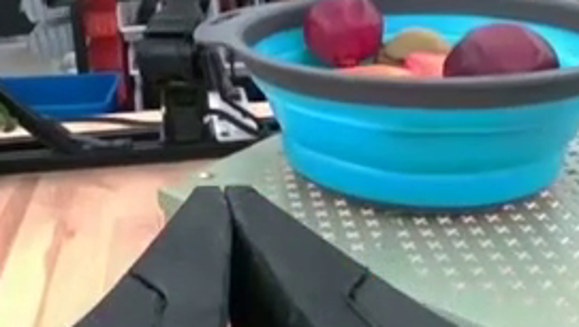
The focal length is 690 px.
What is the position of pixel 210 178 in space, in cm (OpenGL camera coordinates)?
(-4.7, -0.9, -39.9)

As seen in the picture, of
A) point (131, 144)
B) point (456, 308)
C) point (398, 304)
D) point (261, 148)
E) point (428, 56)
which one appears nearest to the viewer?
point (398, 304)

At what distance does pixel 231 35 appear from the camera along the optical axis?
370 mm

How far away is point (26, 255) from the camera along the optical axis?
0.612 meters

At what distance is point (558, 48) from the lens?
0.413 metres

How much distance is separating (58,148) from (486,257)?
580 mm

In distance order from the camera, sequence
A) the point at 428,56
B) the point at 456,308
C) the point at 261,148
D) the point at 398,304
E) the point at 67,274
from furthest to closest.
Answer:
the point at 67,274 → the point at 261,148 → the point at 428,56 → the point at 456,308 → the point at 398,304

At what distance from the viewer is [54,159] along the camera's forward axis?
0.779 metres

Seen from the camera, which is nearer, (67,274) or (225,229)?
(225,229)

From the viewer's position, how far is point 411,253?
0.326 metres

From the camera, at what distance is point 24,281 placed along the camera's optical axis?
572 mm

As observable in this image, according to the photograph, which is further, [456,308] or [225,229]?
[456,308]

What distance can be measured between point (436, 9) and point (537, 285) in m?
0.215

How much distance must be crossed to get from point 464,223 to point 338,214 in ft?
0.189

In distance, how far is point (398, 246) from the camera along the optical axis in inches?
12.97

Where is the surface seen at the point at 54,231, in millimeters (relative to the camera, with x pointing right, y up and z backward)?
(-229, -68, -654)

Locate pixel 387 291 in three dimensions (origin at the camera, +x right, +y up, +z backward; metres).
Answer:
(0.009, -0.013, -0.075)

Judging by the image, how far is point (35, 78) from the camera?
2.662 m

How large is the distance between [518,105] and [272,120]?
582 millimetres

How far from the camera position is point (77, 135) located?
32.50 inches

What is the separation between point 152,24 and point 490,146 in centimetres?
50.1

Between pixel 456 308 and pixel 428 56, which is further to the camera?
pixel 428 56

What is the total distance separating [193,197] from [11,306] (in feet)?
1.634
